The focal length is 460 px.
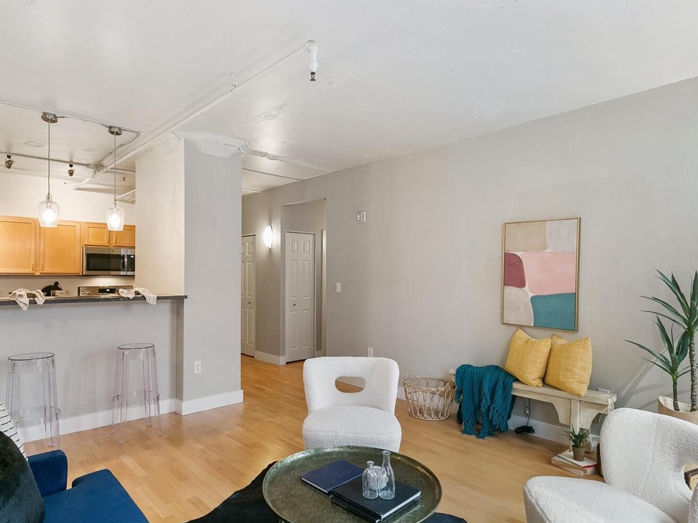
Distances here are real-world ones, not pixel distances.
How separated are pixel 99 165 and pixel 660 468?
6060 millimetres

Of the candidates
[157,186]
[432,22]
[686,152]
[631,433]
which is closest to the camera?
[631,433]

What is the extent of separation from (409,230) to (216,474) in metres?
3.12

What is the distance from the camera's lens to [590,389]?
3.63 m

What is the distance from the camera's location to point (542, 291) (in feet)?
13.0

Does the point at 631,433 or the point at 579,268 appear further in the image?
the point at 579,268

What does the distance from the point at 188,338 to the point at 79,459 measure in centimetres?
142

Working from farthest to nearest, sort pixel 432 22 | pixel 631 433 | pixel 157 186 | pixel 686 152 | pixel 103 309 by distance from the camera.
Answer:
pixel 157 186 > pixel 103 309 > pixel 686 152 > pixel 432 22 > pixel 631 433

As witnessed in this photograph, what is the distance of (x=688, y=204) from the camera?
329 cm

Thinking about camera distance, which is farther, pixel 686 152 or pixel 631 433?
pixel 686 152

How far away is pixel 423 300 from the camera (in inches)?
192

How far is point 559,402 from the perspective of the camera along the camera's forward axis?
3530mm

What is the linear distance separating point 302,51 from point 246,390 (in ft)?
12.8

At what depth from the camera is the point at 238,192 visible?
15.8ft

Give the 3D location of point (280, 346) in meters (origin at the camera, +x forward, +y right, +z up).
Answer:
(6.75, -1.05, -1.29)

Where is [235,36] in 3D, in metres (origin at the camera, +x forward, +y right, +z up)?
(2.62, -0.66, 1.29)

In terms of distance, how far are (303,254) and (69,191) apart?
3.56 m

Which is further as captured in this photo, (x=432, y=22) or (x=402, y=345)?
(x=402, y=345)

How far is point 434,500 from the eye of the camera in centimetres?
192

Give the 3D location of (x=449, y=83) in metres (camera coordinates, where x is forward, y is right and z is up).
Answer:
(3.31, 0.70, 1.26)

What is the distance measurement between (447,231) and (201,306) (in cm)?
261

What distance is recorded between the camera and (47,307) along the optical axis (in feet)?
12.2

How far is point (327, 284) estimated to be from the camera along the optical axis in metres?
6.01
